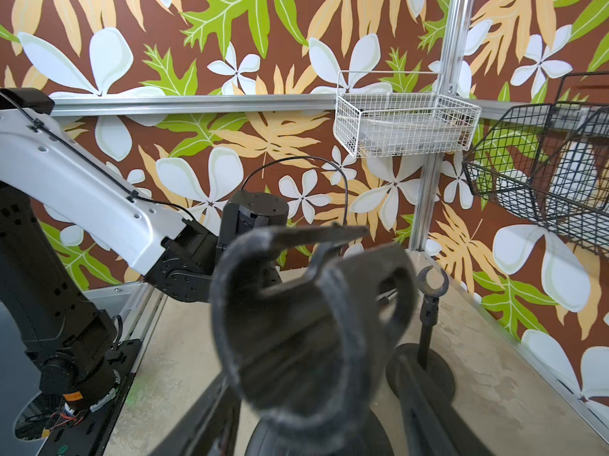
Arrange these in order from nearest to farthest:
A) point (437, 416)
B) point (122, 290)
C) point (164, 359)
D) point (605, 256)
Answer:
point (437, 416) < point (605, 256) < point (164, 359) < point (122, 290)

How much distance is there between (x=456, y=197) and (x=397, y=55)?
1.166 feet

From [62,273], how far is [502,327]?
2.575 feet

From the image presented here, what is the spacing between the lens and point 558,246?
0.42 meters

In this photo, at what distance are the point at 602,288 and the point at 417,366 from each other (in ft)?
1.66

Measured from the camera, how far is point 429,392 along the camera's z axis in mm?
70

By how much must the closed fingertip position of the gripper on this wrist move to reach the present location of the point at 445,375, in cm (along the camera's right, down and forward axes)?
(23.3, 18.2, 32.6)

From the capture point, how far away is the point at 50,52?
48.0 cm

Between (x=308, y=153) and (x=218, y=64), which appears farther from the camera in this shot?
(x=308, y=153)

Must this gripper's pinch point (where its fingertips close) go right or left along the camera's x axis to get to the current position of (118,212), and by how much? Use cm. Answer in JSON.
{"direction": "left", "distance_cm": 19.5}

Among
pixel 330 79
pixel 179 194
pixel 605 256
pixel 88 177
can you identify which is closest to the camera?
pixel 88 177

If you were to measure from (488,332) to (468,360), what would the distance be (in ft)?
0.31

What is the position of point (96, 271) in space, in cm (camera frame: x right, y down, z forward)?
(-51.6, 10.2, 67.2)

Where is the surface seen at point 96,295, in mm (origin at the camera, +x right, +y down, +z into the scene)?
(-520, 158, 675)

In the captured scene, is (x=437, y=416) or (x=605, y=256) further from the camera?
(x=605, y=256)

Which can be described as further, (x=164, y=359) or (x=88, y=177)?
(x=164, y=359)

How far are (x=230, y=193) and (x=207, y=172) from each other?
6.8cm

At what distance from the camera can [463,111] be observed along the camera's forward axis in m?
0.54

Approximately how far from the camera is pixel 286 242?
6.2 cm

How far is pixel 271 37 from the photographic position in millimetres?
525

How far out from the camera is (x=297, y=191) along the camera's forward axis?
0.68 m

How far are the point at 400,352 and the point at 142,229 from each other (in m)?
0.45

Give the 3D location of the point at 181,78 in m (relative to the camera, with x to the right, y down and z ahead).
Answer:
(-0.245, -0.280, 0.528)

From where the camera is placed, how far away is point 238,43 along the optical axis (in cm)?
52.0

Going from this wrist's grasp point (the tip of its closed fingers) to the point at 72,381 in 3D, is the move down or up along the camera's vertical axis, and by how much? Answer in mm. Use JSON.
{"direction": "down", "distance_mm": 154}

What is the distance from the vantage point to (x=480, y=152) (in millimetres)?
553

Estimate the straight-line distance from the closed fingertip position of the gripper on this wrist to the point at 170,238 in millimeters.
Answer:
249
